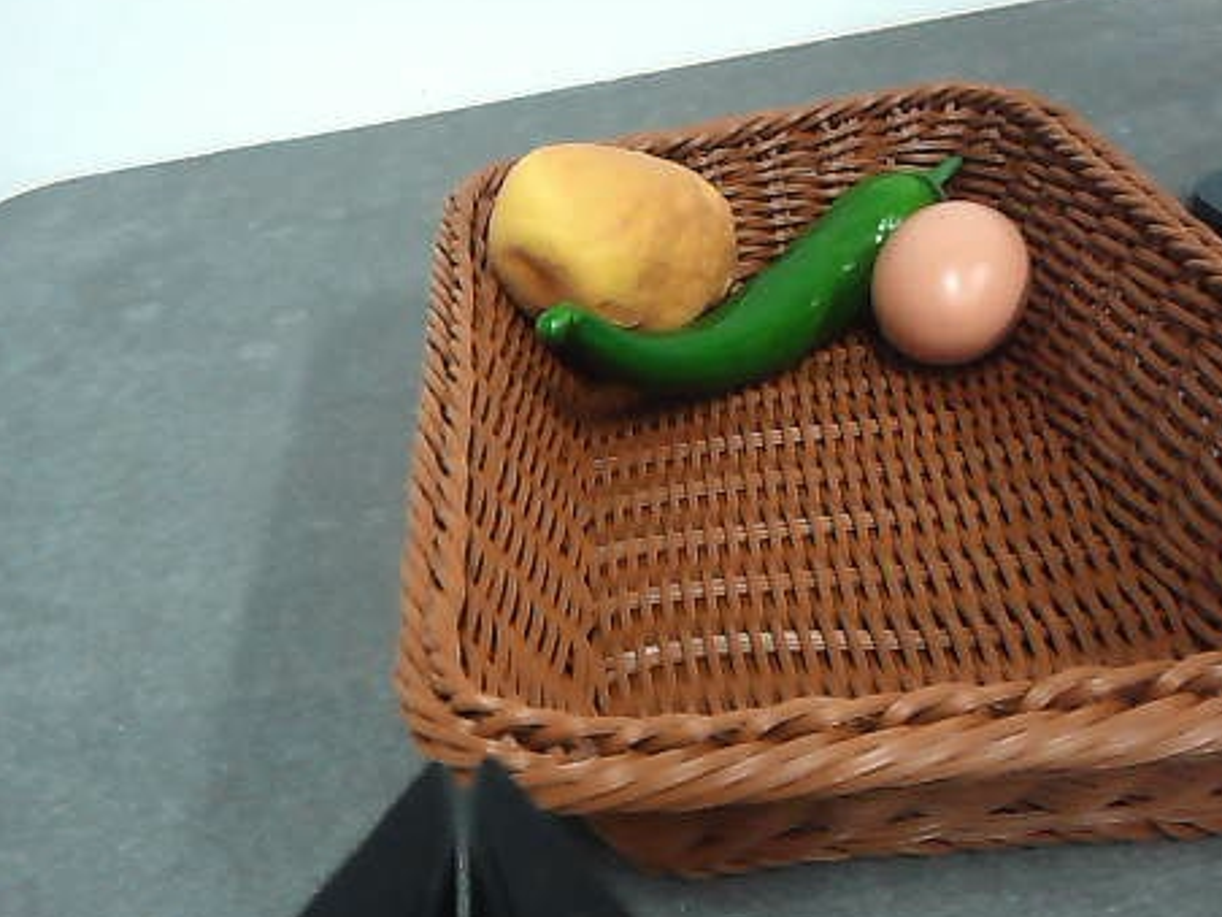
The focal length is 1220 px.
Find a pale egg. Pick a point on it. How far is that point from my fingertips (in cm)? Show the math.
Where the fingertips would meet: at (474, 797), depth ≈ 12.3 cm
Pale egg: at (950, 282), depth ≈ 34.5 cm
Forward = object depth − fingertip depth = 34.5 − 12.3 = 22.2 cm
Right of the fingertips ≈ 13.5 cm
Down from the fingertips ≈ -9.1 cm
Straight-line distance = √(forward² + right² + down²) = √(22.2² + 13.5² + (-9.1)²) = 27.5 cm
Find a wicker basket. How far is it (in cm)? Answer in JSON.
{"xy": [850, 729], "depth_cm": 19.2}
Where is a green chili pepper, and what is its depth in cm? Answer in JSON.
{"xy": [769, 301], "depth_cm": 37.1}
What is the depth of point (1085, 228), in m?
0.341
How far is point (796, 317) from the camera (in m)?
0.369
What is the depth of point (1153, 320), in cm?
30.3
